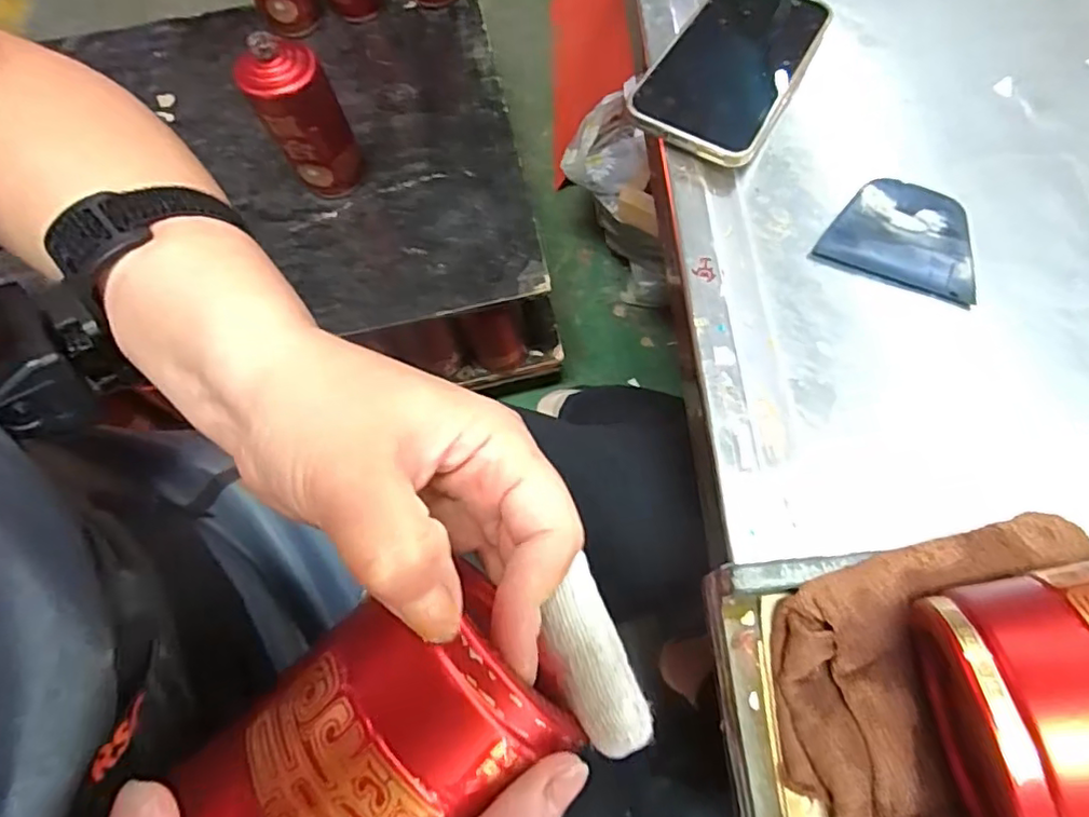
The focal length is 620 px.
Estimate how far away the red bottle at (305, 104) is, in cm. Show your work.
Edges: (251, 34), (355, 187)
Physical span ≈ 20.4 cm
Apparent span = √((355 - 251)² + (187 - 34)²) = 185 px
Depth = focal length · physical span / apparent span = 620 · 20.4 / 185 = 68.4 cm
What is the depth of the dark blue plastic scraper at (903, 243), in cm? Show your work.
Edges: (811, 250), (975, 303)
Physical span ≈ 9.0 cm
Apparent span = √((975 - 811)² + (303 - 250)²) = 172 px
Depth = focal length · physical span / apparent span = 620 · 9.0 / 172 = 32.4 cm
